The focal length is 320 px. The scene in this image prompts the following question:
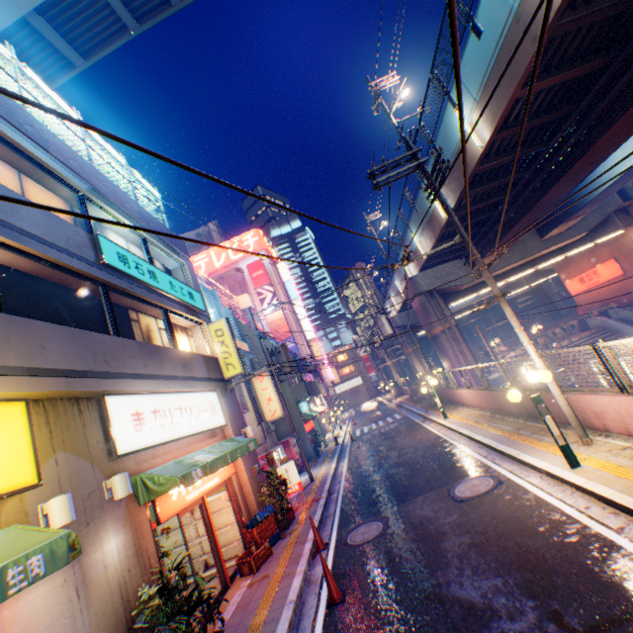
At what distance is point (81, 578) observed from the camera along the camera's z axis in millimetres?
4938

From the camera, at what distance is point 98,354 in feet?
22.5

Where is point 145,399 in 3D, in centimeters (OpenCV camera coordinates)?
(-426, 206, 791)

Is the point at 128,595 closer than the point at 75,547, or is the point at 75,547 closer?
the point at 75,547

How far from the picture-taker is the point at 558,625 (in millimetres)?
3986

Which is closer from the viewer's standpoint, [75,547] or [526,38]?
[75,547]

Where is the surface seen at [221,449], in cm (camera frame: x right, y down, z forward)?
(-294, 410, 976)

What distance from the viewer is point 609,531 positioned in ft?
16.8

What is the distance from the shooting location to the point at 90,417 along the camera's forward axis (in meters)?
6.33

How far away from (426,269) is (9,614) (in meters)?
25.2

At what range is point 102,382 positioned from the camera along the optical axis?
6.62m

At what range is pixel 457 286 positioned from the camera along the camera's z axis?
76.3ft

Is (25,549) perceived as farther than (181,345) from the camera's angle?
No

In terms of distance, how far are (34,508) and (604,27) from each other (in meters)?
16.4

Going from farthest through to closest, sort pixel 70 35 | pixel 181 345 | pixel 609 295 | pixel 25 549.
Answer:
pixel 609 295 > pixel 70 35 > pixel 181 345 > pixel 25 549

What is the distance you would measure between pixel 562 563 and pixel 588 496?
6.46 ft

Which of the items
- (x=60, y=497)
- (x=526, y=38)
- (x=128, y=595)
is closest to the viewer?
(x=60, y=497)

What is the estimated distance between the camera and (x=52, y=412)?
5.62 meters

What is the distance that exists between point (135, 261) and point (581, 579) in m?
12.1

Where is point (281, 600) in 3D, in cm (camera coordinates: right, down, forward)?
(-75, 604, 672)

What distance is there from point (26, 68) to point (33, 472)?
10.8 m

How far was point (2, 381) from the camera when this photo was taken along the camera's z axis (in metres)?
4.77

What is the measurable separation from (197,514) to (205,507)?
2385 mm
